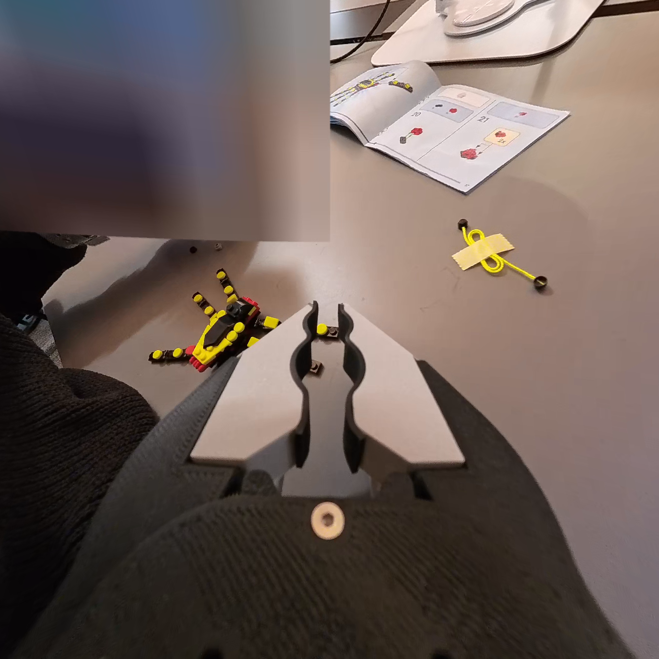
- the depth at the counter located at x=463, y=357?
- Roughly 0.160 m from the viewpoint.
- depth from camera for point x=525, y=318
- Close to 0.158 m.
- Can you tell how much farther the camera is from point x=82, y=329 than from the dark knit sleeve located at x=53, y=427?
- Roughly 0.137 m.
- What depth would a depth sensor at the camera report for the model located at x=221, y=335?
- The depth is 0.202 m.
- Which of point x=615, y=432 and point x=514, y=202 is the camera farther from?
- point x=514, y=202
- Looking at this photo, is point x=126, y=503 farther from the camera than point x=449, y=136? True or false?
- false
